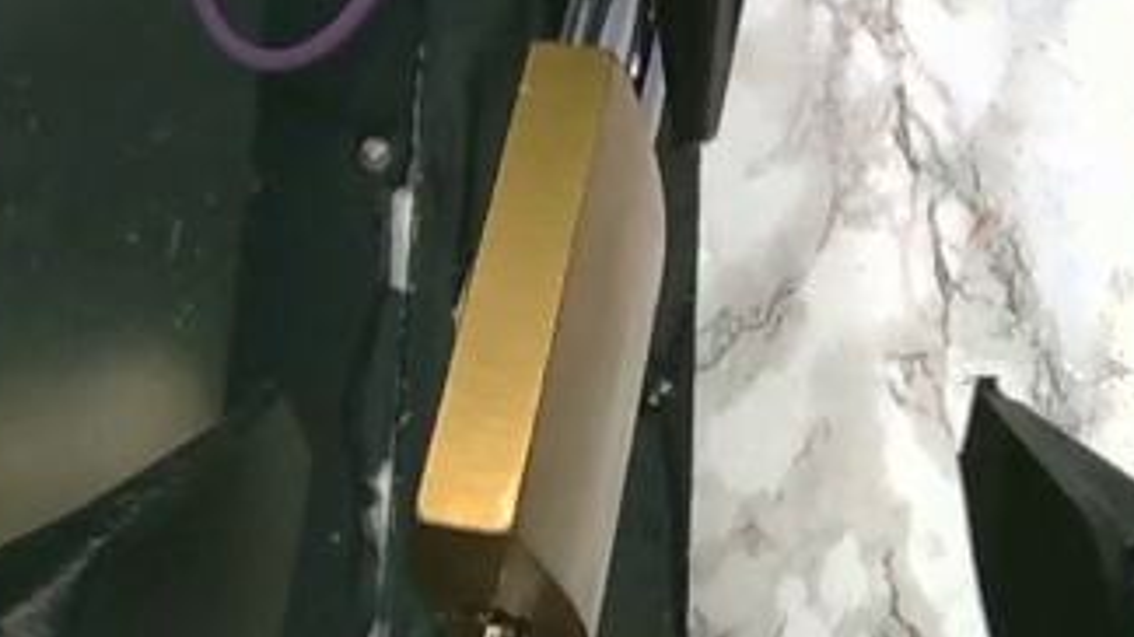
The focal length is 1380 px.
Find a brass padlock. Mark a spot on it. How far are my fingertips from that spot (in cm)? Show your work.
Where the fingertips would meet: pixel (628, 438), depth ≈ 14.9 cm
Brass padlock: pixel (523, 477), depth ≈ 11.5 cm
Ahead = object depth − fingertip depth = 11.5 − 14.9 = -3.4 cm
Right of the fingertips ≈ -0.7 cm
Down from the fingertips ≈ -0.1 cm
Straight-line distance = √(ahead² + right² + down²) = √((-3.4)² + (-0.7)² + (-0.1)²) = 3.5 cm
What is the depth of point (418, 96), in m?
0.48
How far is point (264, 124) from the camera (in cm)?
49.2
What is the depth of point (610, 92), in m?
0.13
